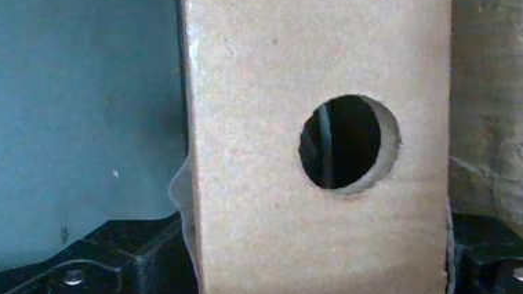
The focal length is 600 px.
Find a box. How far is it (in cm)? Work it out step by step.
Position in the image: (312, 42)
Edge pixels: (192, 147), (447, 147)
Apparent size = 447 - 192 = 255 px
Physical size ≈ 5.1 cm
Distance = focal length * physical size / apparent size = 600 * 5.1 / 255 = 12.0 cm
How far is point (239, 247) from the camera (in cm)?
11.8
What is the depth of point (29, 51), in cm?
24.9
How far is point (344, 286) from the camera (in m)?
0.12
